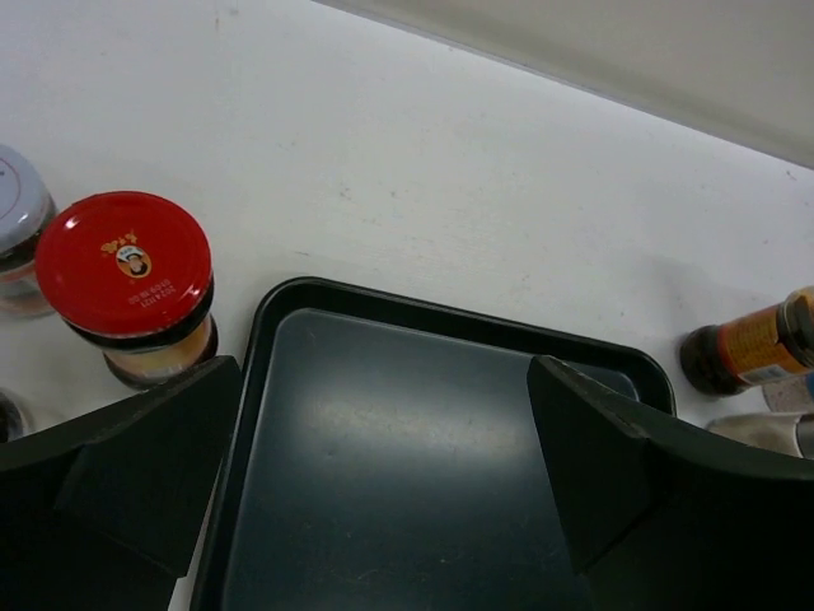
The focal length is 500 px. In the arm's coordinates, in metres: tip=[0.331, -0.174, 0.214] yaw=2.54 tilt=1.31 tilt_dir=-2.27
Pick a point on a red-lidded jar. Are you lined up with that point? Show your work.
Red-lidded jar: at (124, 264)
Going straight down, the gripper lands at: (288, 454)
Gap right in the image ≈ -0.090 m
Gap up in the image ≈ 0.055 m
Image right, in the arm's axes = (cos(yaw), sin(yaw)) = (cos(2.54), sin(2.54)) = (-0.824, 0.566)
Image up, in the arm's axes = (-sin(yaw), cos(yaw)) = (-0.566, -0.824)
Move = gap right × image right + gap up × image up = -0.090 × (-0.824, 0.566) + 0.055 × (-0.566, -0.824) = (0.043, -0.096) m
Goal = tip + move = (0.331, -0.174) + (0.043, -0.096) = (0.374, -0.270) m
Length of the move = √(0.043² + (-0.096)²) = 0.105 m
Lined up (within 0.02 m)? 0.105 ≥ 0.02, so no
